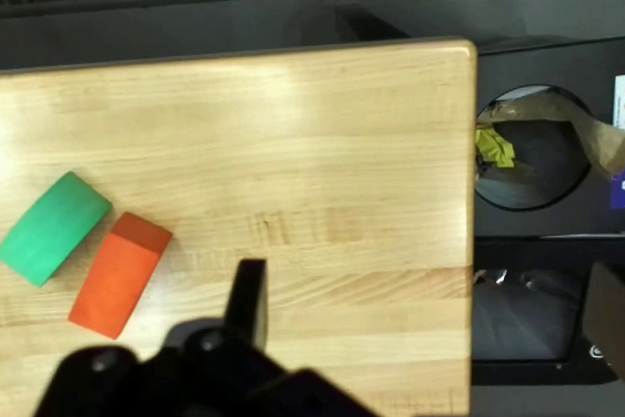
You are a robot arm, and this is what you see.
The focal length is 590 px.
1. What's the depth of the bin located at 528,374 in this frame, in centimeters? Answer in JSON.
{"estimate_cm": 102.7}
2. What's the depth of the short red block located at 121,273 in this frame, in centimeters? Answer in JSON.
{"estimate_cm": 37.8}
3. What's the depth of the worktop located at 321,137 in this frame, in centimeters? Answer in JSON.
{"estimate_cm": 38.3}
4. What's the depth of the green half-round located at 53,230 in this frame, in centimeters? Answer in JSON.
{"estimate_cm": 37.0}
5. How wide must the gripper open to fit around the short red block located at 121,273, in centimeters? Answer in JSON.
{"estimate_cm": 3.6}
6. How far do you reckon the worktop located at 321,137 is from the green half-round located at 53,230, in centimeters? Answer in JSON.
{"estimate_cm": 18.0}
